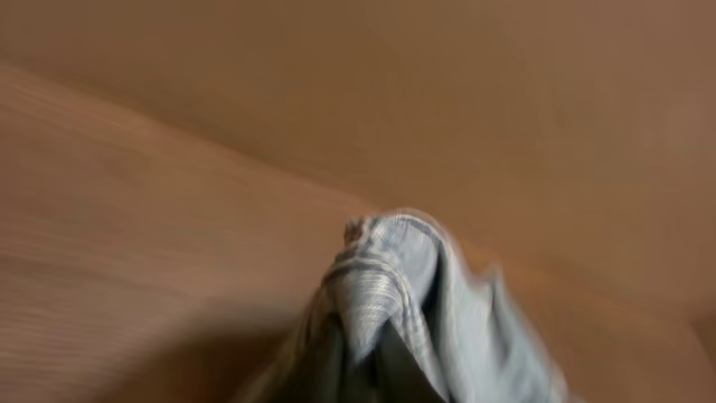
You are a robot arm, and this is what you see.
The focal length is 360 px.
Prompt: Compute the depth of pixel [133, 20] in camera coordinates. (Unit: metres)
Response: 0.288

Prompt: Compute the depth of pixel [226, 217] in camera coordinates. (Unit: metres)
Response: 0.343

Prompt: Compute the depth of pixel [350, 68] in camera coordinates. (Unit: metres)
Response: 0.326

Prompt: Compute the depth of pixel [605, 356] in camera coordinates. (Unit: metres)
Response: 0.563

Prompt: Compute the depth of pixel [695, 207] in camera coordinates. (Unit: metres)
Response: 0.507

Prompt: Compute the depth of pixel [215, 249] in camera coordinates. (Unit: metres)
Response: 0.321

